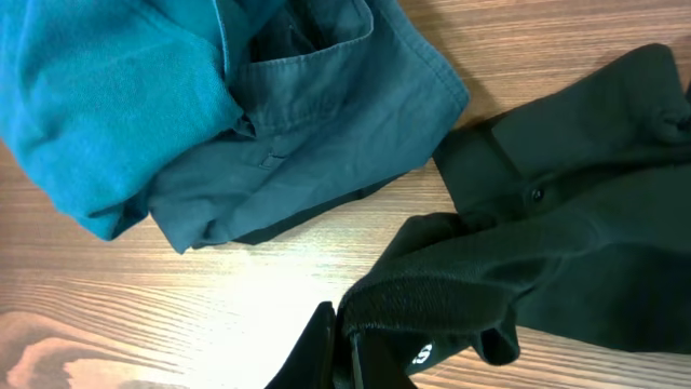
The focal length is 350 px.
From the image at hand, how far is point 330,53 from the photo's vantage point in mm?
210

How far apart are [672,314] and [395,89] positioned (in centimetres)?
25.5

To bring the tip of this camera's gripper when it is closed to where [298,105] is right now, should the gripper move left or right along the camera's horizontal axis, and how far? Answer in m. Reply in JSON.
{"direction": "left", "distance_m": 0.028}

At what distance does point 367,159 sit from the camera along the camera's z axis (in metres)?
0.250

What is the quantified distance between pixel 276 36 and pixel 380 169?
0.114 meters

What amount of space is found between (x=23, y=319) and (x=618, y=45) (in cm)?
70.4

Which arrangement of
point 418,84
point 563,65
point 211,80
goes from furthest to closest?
point 563,65 > point 418,84 > point 211,80

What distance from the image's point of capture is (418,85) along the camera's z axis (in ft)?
0.788

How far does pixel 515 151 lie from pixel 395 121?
101mm

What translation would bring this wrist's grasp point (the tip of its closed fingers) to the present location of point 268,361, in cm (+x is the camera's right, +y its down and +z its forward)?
(-7.9, 13.7, 26.3)

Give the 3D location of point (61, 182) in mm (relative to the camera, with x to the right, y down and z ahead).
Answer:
(-183, -8, 223)

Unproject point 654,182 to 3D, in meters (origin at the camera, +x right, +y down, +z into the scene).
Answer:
(0.210, -0.009, 0.235)

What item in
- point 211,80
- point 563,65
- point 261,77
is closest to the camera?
point 211,80

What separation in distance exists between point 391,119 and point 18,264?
506 millimetres

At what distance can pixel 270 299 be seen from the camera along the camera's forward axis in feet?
1.168

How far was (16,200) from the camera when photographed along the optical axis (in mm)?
437

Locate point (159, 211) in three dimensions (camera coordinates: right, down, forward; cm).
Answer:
(-14.6, 1.3, 27.3)

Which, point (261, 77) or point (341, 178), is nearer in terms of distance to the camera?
point (261, 77)

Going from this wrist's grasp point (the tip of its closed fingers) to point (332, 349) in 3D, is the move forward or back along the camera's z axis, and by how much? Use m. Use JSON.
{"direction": "back", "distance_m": 0.025}

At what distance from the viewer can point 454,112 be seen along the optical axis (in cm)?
24.8

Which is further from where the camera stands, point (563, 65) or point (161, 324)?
point (161, 324)

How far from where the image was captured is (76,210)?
226mm

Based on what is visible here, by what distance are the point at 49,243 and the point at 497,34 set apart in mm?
548

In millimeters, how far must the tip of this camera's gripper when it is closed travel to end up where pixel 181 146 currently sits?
145

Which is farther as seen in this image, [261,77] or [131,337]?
[131,337]

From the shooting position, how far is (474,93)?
305 millimetres

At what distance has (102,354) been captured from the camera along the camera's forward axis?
1.345 ft
